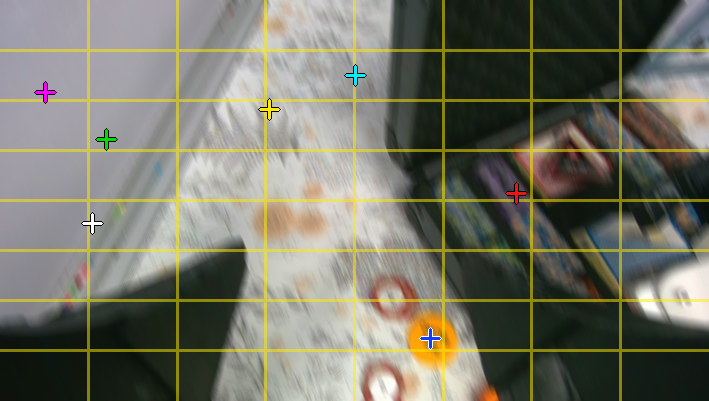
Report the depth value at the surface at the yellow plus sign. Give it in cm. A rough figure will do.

46 centimetres

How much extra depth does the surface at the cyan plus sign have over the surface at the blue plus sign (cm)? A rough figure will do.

14 centimetres

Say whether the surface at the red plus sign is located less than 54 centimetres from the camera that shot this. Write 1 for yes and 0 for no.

1

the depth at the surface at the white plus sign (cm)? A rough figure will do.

42 centimetres

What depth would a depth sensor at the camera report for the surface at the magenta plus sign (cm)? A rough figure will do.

33 centimetres

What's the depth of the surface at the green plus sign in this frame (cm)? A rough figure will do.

42 centimetres

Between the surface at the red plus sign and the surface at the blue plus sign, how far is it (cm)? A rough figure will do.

16 centimetres

